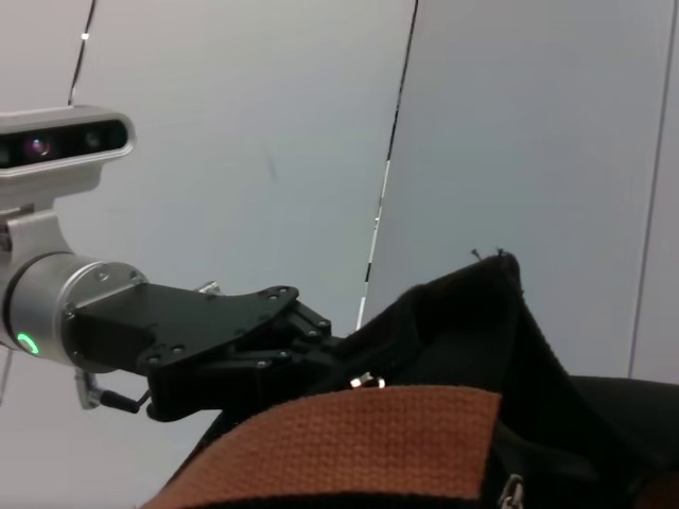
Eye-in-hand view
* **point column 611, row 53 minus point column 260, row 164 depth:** -16 cm
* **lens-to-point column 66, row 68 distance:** 69 cm
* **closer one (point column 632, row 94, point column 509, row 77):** point column 632, row 94
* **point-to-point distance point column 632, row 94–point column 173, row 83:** 49 cm
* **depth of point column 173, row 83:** 75 cm
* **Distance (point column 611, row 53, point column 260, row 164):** 41 cm
